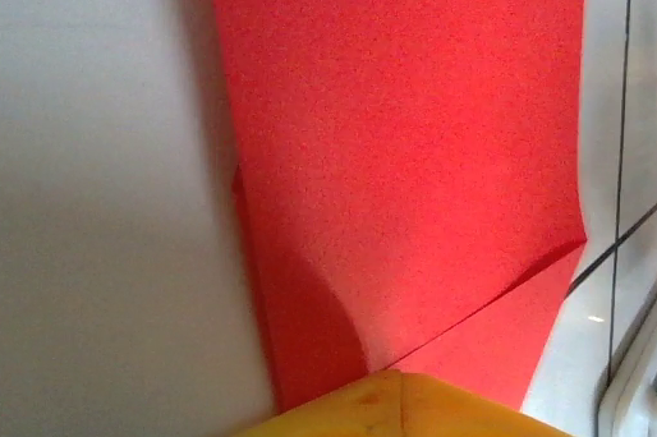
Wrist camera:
The in-plane displacement between the gripper axis and the red paper located at column 399, row 40 amounts to 0 mm to the right and 61 mm up.
In the pointing direction, the distance still to close between the jaws and the red paper located at column 399, row 40 is 21 mm.
